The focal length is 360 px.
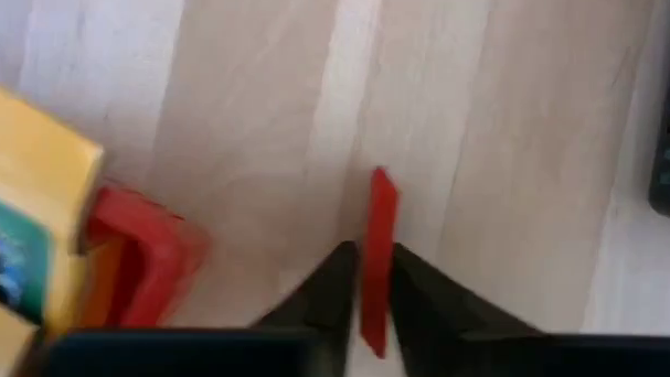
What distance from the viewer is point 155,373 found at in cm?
3.6

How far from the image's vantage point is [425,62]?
107 millimetres

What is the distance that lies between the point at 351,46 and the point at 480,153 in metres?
0.050

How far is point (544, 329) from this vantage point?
0.346 feet

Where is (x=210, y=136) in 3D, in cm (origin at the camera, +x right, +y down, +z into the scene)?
(-3.7, -1.6, 10.7)

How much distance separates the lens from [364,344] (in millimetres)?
107

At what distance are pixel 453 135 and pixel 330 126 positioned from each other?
3.7 centimetres

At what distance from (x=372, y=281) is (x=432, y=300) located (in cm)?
2.8

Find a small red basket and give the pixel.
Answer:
[145,252]

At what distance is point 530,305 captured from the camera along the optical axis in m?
0.106

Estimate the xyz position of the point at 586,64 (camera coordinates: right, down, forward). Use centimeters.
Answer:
(7.5, -3.7, 10.6)

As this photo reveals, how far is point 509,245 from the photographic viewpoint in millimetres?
106

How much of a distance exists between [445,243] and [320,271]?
4.4 centimetres

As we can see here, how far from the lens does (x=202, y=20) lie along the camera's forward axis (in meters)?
0.107

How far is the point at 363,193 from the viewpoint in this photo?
10.7cm
